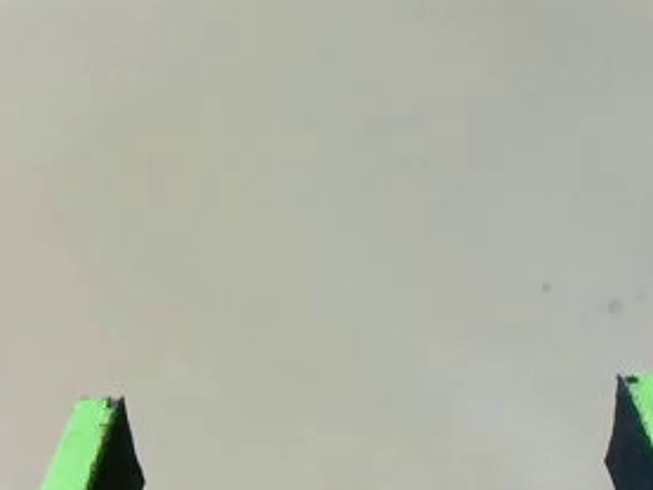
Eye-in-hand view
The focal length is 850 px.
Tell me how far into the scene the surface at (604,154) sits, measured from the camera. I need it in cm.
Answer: Close to 32.4 centimetres.
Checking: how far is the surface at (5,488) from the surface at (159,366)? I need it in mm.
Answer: roughly 95 millimetres
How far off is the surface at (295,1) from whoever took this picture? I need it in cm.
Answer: The depth is 41.6 centimetres.
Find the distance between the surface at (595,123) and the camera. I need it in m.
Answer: Its depth is about 0.330 metres.
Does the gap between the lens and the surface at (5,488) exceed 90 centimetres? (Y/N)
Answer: N.
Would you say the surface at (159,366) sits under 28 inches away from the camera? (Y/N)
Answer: Y.
